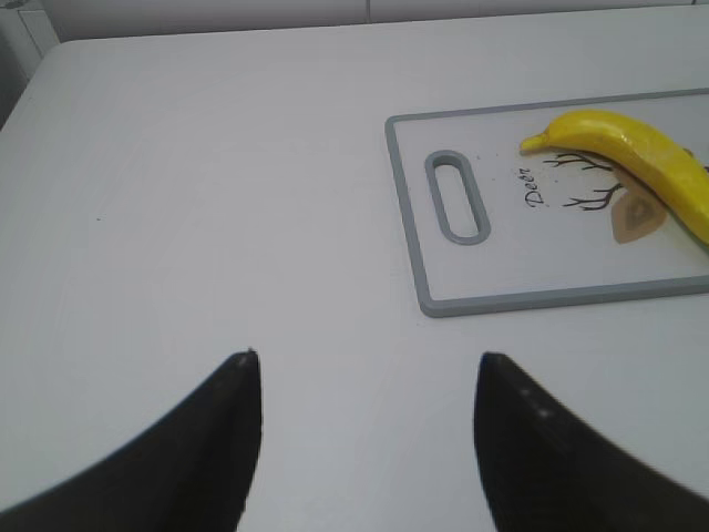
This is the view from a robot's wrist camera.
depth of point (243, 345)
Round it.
roughly 15 in
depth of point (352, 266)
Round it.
roughly 17 in
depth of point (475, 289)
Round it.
roughly 16 in
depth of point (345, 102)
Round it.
roughly 22 in
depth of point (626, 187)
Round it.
roughly 18 in
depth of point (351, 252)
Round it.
roughly 17 in
